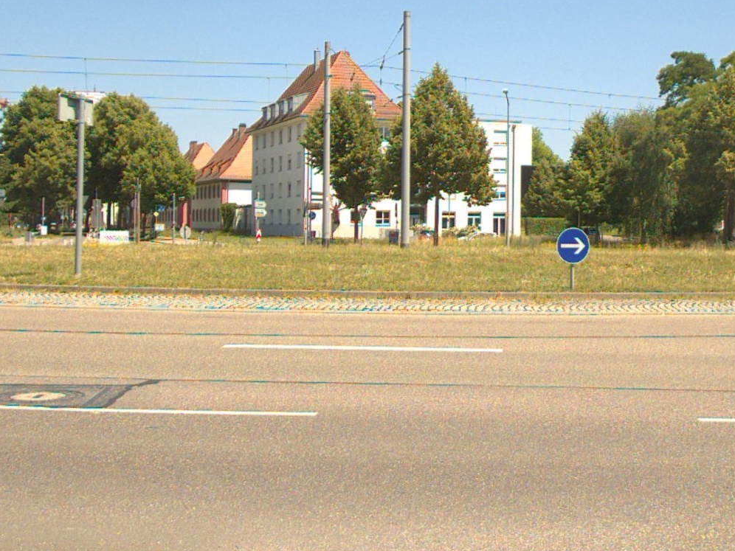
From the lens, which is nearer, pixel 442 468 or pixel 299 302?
pixel 442 468

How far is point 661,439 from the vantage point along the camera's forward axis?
8.13 metres

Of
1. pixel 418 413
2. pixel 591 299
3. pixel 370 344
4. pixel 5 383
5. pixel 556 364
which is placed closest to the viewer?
pixel 418 413

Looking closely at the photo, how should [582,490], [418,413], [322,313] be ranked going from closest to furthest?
[582,490] < [418,413] < [322,313]

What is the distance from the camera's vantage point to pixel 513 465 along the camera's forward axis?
24.1 ft

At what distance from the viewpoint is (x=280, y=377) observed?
11030mm

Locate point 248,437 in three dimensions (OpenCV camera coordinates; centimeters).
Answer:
(-81, 105, 826)

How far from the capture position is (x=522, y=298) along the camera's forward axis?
19.2 m

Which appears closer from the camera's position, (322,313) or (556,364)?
(556,364)

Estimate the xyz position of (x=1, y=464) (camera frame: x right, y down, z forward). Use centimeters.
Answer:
(-219, 107, 738)

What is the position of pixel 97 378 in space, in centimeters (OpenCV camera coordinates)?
(-246, 88, 1110)

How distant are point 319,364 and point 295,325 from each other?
4033mm

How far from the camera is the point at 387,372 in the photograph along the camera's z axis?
11.5 meters

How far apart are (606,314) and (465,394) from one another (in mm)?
7912

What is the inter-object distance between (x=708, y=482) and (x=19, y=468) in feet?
13.3

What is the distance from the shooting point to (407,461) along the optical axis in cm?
746

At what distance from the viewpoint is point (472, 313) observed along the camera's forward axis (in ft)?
57.4

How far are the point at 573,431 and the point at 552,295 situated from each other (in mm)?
11523

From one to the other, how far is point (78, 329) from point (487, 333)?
5169 millimetres

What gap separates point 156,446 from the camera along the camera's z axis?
7976 mm

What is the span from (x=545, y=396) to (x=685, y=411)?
3.92ft

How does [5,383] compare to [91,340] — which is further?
[91,340]

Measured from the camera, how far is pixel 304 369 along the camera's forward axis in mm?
11523
